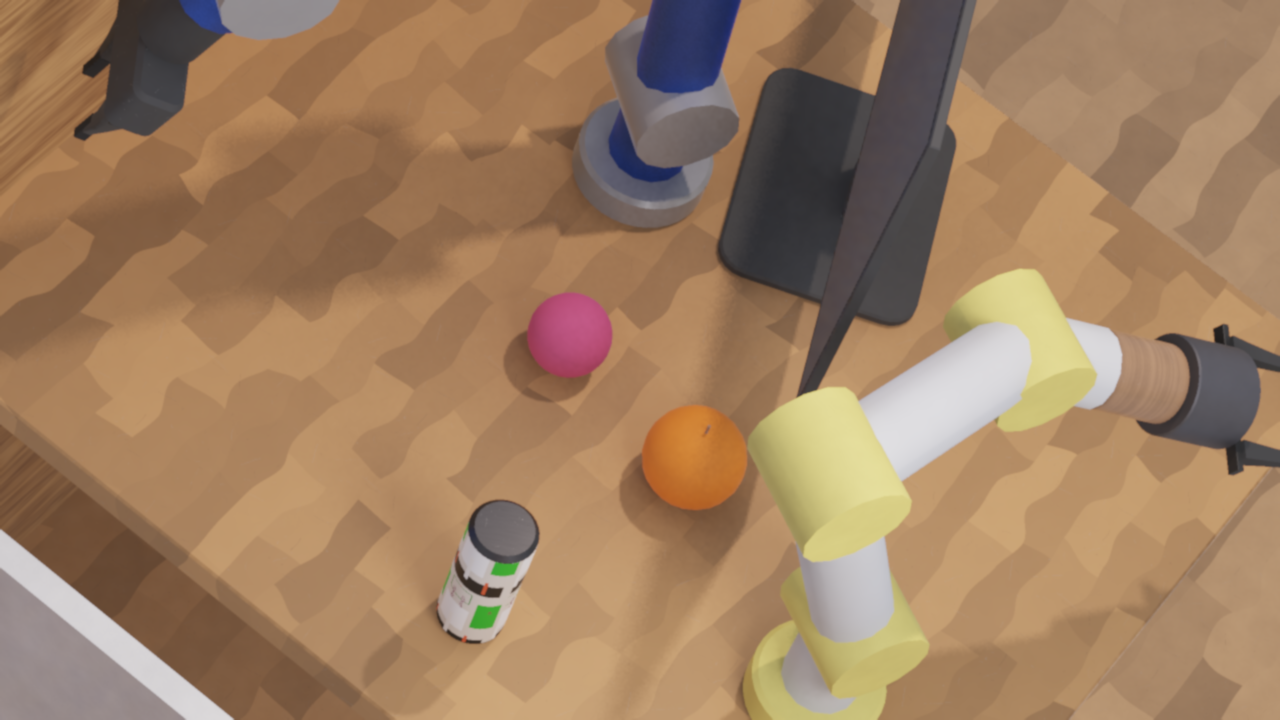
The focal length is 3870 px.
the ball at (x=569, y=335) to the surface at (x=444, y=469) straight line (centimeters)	14
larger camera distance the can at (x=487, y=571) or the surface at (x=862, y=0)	surface at (x=862, y=0)
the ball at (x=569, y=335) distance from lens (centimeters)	299
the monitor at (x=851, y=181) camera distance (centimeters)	319
